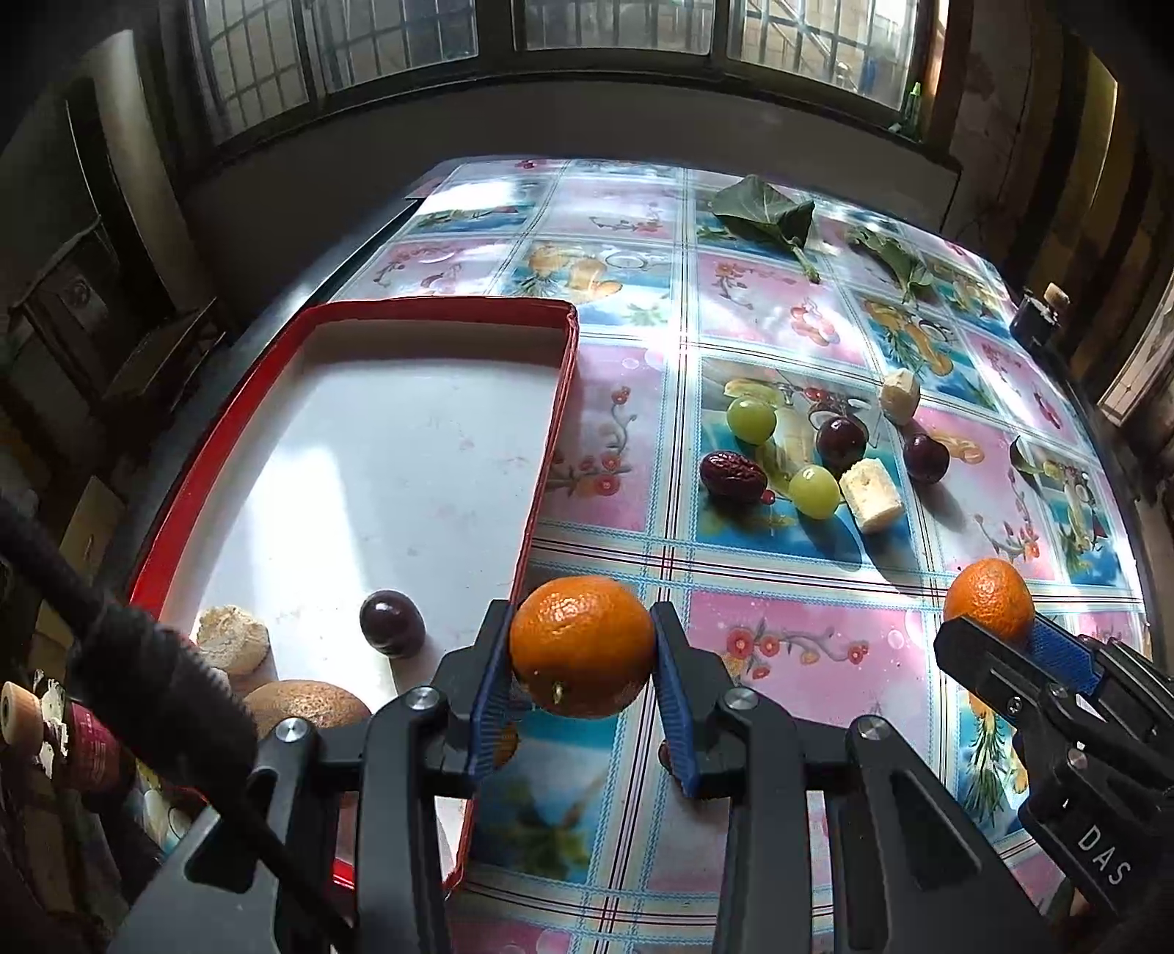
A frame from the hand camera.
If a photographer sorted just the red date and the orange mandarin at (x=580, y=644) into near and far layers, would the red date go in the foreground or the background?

the background

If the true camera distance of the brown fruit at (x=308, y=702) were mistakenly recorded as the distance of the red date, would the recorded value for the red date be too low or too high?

too low

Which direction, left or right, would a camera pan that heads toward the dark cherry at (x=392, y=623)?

left

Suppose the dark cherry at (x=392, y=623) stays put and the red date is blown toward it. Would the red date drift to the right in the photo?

no

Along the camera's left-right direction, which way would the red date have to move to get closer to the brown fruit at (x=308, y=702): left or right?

left

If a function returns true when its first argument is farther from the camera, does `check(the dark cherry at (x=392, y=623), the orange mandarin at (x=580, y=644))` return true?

yes

